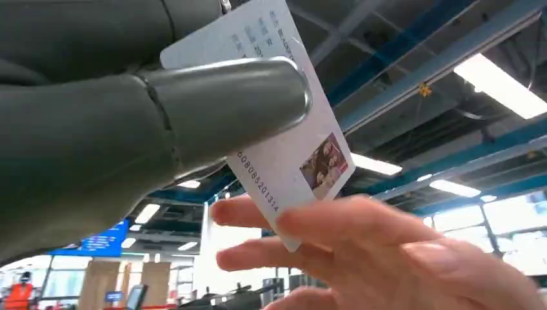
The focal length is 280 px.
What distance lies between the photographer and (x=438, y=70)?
2066 millimetres

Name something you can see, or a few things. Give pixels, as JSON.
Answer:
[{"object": "white card", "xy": [293, 151]}]
